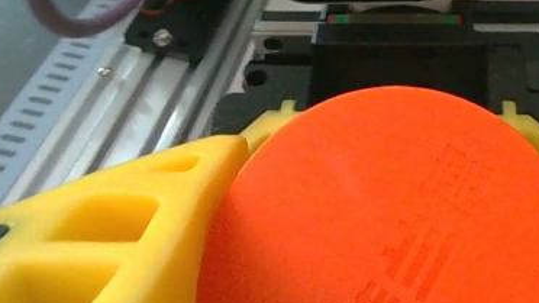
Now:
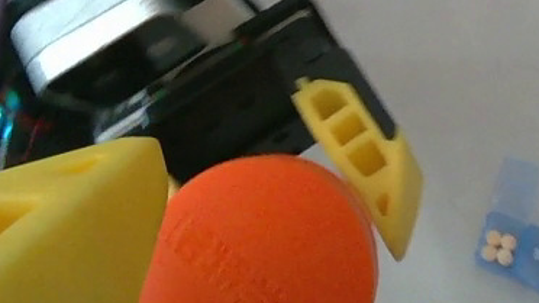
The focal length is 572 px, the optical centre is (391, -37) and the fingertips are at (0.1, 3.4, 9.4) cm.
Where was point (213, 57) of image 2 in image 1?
[421, 16]
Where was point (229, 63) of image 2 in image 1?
[435, 32]
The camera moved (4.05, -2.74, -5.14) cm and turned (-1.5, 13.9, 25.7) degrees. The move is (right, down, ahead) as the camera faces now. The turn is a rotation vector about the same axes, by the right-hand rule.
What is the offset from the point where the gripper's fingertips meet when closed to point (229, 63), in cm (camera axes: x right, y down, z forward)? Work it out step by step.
In image 1: (435, 32)
Lens distortion: small
Without the rotation = (435, 32) rotated by (1.5, -13.9, -25.7) degrees = (323, 22)
Parallax in x = 323 - 229 = 94 px
Pixels from centre = 323 - 391 = -68 px
Depth = (focal length · move right - pixels from centre · move ahead) / parallax = (572 · 4.05 - (-68) · (-5.14)) / 94 = (2316.6 - 349.52) / 94 = 1967.08 / 94 = 20.9 cm
Right of the camera = (x - centre x) · depth / focal length = (229 - 391) · 20.9 / 572 = -5.9 cm
Down from the camera = (y - centre y) · depth / focal length = (63 - (-37)) · 20.9 / 572 = 3.7 cm
Offset = (right, down, depth) - fingertips = (-5.9, 3.7, 20.9) - (0.1, 3.4, 9.4) = (-6.0, 0.3, 11.5) cm
Between the fingers? no
